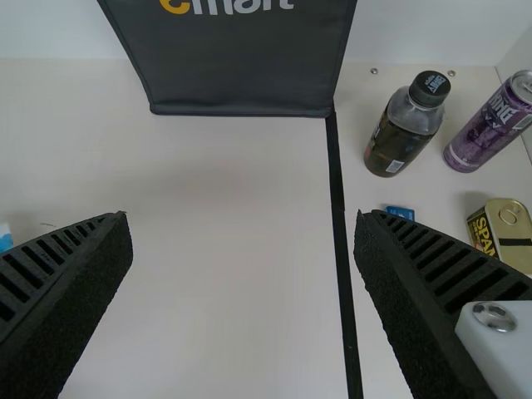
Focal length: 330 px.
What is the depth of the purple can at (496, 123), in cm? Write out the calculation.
Actual size ≈ 5.7 cm
Endpoints: (480, 109), (514, 140)
Size in pixels = √((514 - 480)² + (140 - 109)²) = 46 px
Depth = focal length × actual size / size in pixels = 330 × 5.7 / 46 = 40.9 cm
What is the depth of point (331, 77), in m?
0.47
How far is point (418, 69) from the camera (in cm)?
59.8
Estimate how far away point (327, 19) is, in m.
0.39
